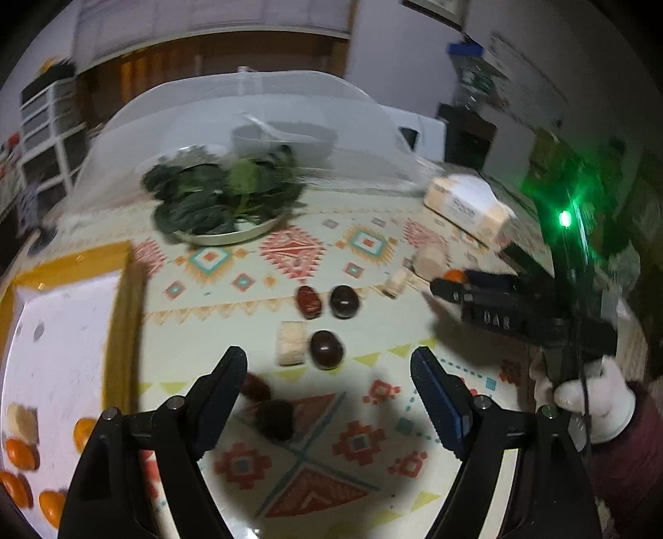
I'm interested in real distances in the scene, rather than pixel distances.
- range pixel (312, 483) to pixel (215, 199): 27.0 cm
- pixel (263, 455) depth (from camera): 13.1 cm
- range pixel (479, 158) to pixel (250, 188): 165.4 cm
- nearer item, pixel (312, 483) vs pixel (142, 345): pixel (312, 483)
- camera distance pixel (479, 158) minus pixel (215, 199): 107.1 cm
